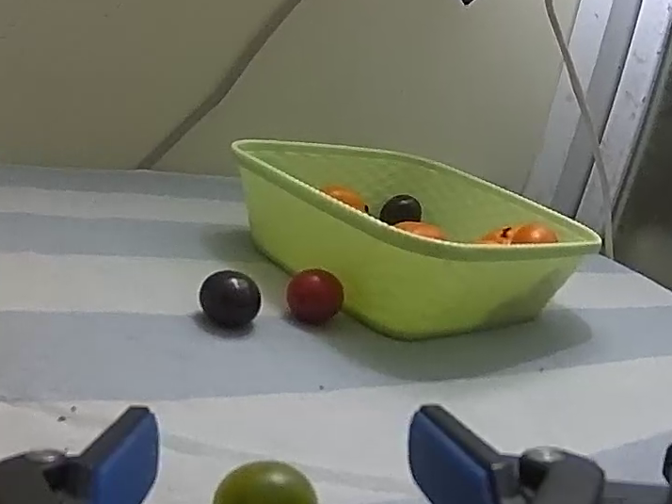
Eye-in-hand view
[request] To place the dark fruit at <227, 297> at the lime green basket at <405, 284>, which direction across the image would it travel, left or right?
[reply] right
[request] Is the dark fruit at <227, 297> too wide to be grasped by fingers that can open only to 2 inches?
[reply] No.
